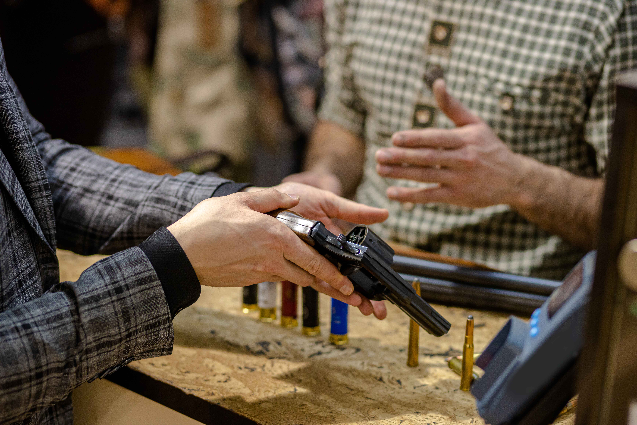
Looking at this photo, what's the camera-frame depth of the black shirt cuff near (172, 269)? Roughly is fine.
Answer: 80 centimeters.
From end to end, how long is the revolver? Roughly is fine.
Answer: 23 centimeters.
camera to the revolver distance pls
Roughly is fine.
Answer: 84 centimeters.
